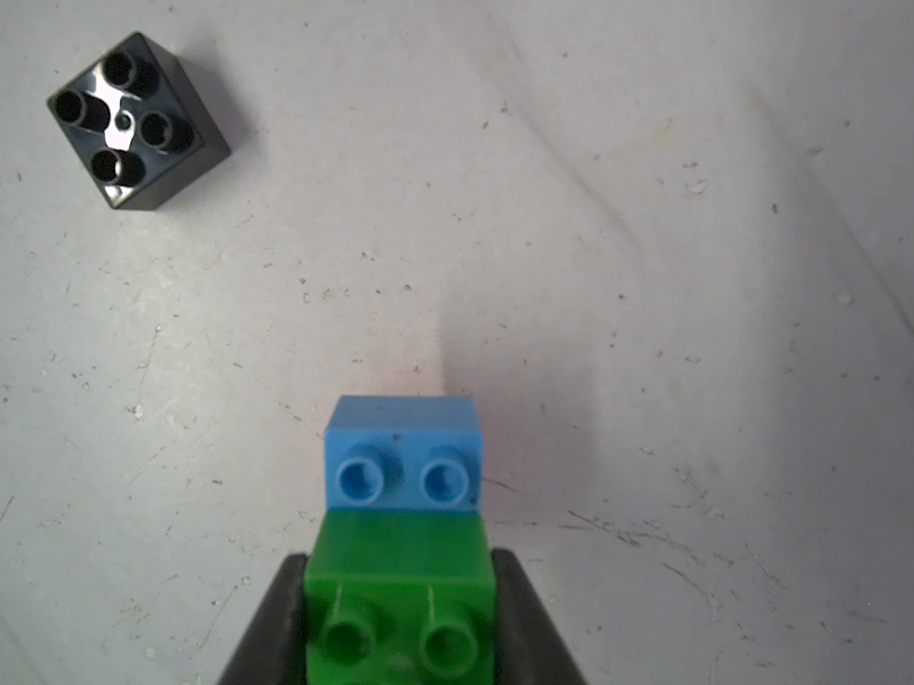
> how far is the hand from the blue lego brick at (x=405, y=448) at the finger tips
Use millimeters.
26 millimeters
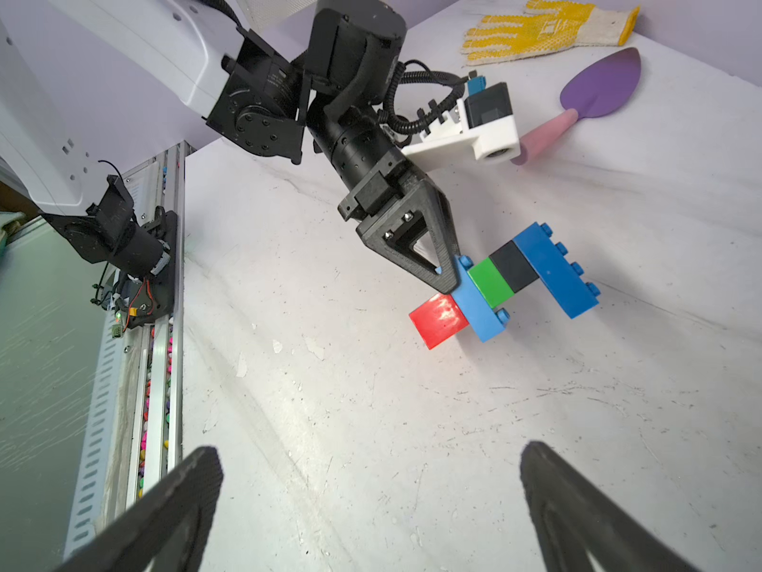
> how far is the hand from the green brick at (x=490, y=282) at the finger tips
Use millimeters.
179 millimeters
